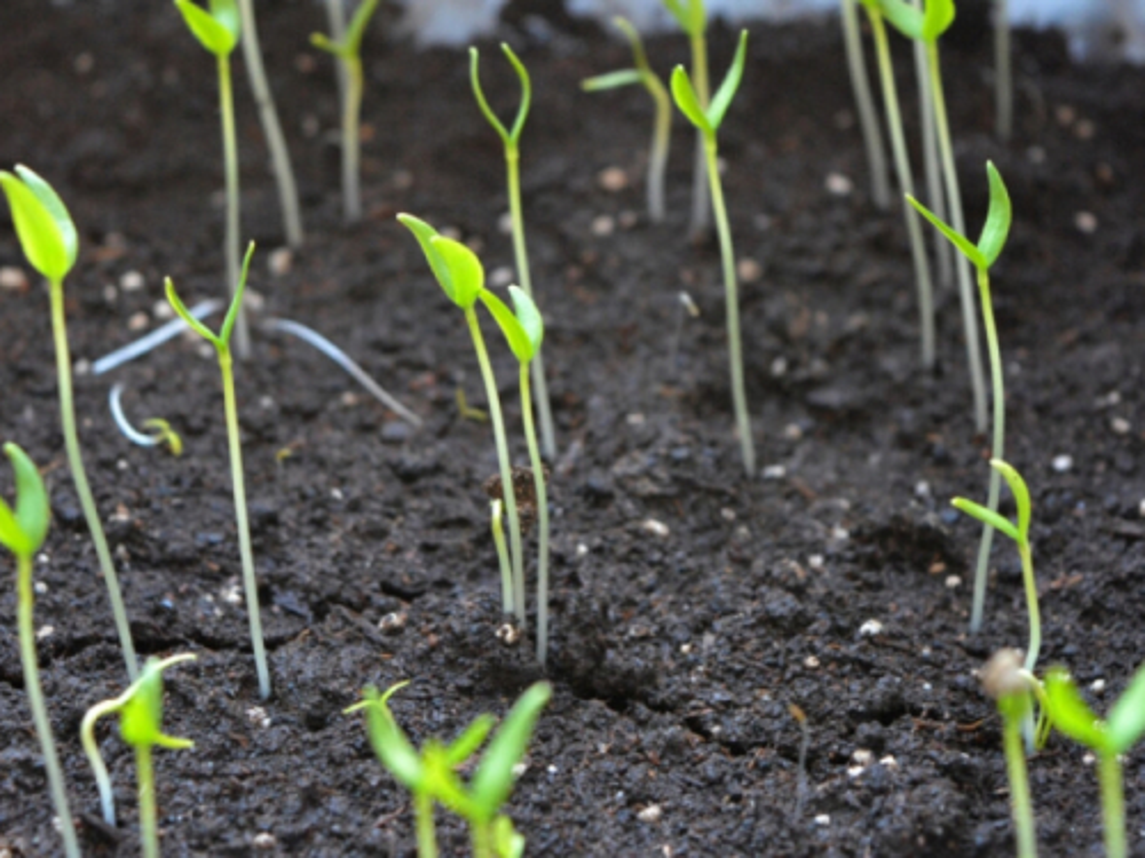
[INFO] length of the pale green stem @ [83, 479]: 45 millimeters
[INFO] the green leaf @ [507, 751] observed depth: 188 millimeters
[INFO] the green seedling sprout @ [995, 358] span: 52 millimeters
